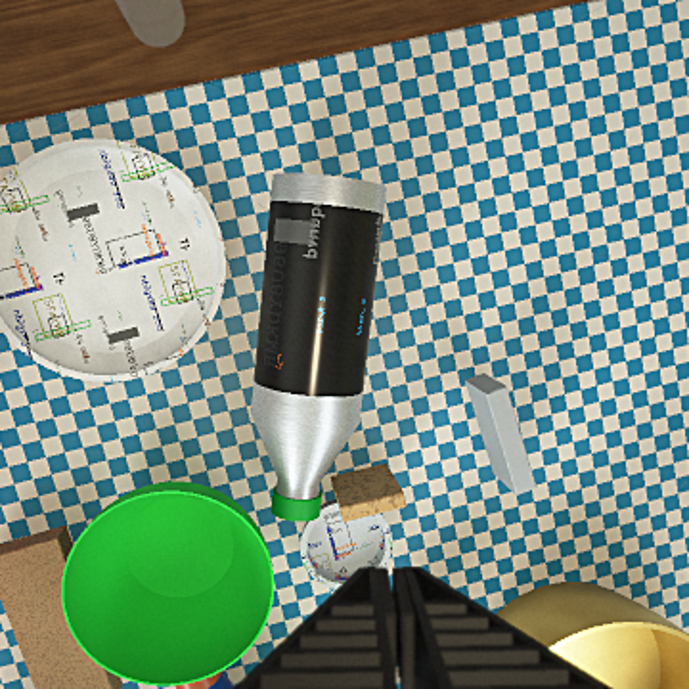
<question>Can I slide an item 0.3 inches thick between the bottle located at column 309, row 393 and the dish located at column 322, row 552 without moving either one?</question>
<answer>yes</answer>
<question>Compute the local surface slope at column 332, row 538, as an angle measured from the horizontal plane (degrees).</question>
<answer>0</answer>
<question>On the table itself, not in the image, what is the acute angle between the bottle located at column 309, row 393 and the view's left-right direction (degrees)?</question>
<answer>84</answer>
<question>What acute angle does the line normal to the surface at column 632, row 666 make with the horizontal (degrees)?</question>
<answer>90</answer>
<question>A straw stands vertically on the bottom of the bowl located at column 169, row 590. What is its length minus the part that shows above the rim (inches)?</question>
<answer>2.1</answer>
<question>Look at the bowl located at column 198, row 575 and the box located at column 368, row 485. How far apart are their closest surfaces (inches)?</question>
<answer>1.8</answer>
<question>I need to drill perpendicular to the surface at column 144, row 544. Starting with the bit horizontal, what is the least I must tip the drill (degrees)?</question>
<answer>90</answer>
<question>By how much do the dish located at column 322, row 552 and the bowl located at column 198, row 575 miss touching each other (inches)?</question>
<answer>1.0</answer>
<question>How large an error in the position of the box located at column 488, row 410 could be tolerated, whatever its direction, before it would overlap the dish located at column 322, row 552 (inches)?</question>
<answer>3.1</answer>
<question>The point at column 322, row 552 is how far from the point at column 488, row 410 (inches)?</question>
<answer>5.7</answer>
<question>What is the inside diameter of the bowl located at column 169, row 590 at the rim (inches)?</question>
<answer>4.5</answer>
